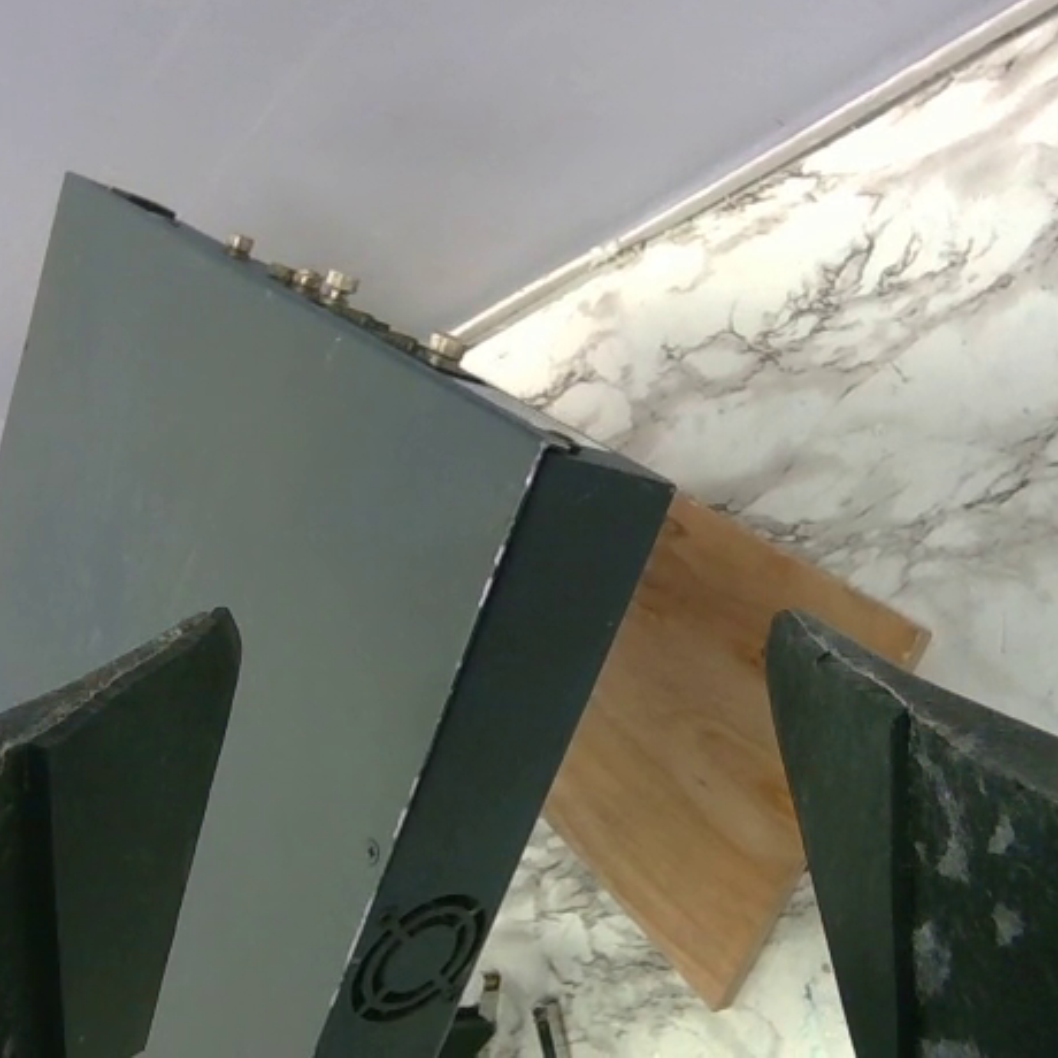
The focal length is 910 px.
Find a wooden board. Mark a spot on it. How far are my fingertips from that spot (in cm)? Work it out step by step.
Where the fingertips would meet: pixel (498, 630), depth ≈ 14.9 cm
Wooden board: pixel (672, 803), depth ≈ 49.8 cm
Ahead = object depth - fingertip depth = 49.8 - 14.9 = 34.9 cm
Right of the fingertips ≈ 8.3 cm
Down from the fingertips ≈ 14.2 cm
Total distance = sqrt(ahead^2 + right^2 + down^2) = sqrt(34.9^2 + 8.3^2 + 14.2^2) = 38.6 cm
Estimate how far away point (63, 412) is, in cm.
42.9
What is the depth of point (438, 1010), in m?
0.23
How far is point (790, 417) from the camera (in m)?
0.51
